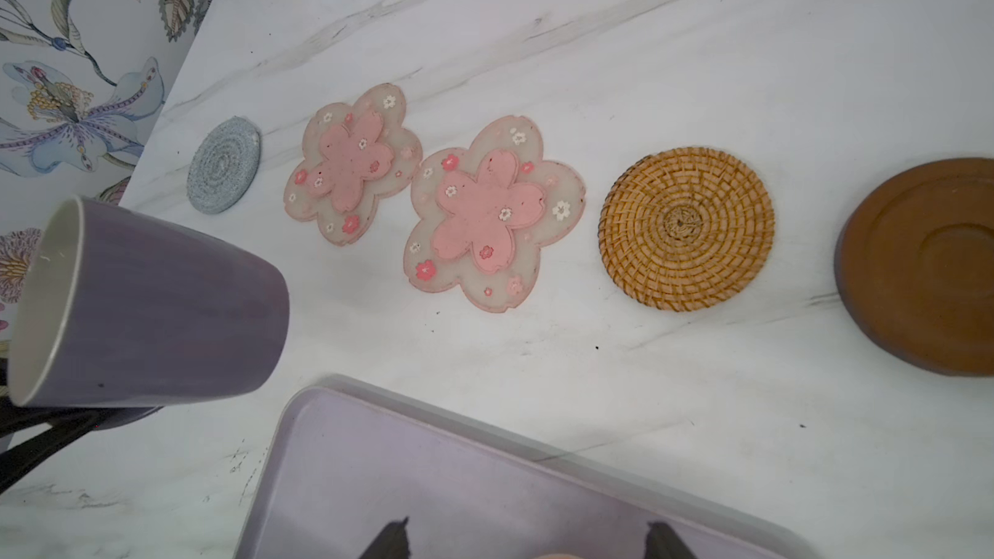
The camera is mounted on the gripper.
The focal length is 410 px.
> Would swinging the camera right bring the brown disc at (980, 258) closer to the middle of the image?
yes
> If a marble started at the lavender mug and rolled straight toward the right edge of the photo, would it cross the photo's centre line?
yes
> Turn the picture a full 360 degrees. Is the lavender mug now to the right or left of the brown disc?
left
